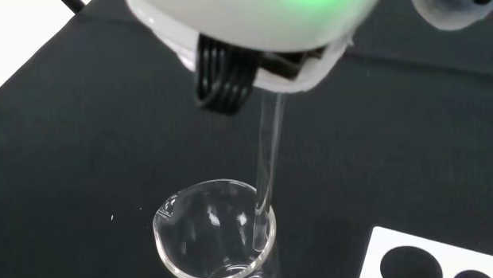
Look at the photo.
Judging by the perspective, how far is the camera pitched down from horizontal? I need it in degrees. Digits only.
47
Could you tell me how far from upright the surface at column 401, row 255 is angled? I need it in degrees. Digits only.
47
